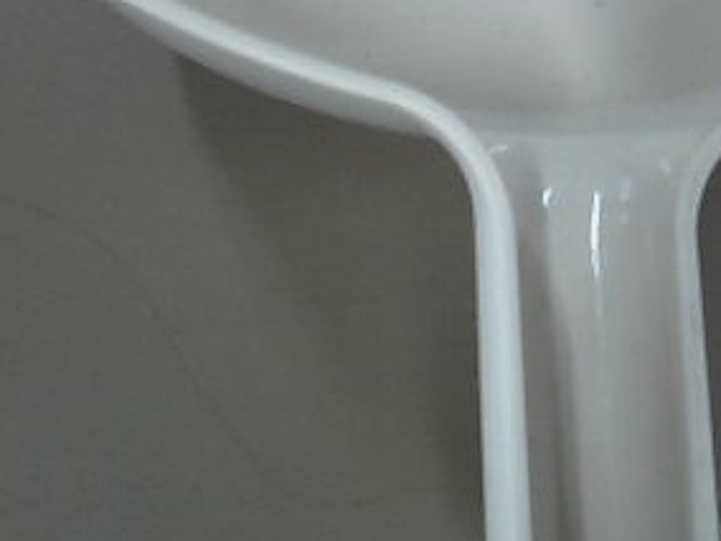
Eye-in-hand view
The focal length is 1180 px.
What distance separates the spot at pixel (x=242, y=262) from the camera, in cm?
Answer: I'd say 27.2 cm.
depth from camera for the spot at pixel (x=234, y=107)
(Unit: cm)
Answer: 27.6 cm, roughly.
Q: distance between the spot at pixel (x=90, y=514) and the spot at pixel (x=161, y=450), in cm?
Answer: Estimated: 2.0 cm.
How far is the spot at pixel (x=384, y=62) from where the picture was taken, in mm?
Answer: Its depth is about 222 mm.
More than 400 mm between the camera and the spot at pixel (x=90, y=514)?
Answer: No
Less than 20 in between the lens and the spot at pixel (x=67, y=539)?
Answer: Yes
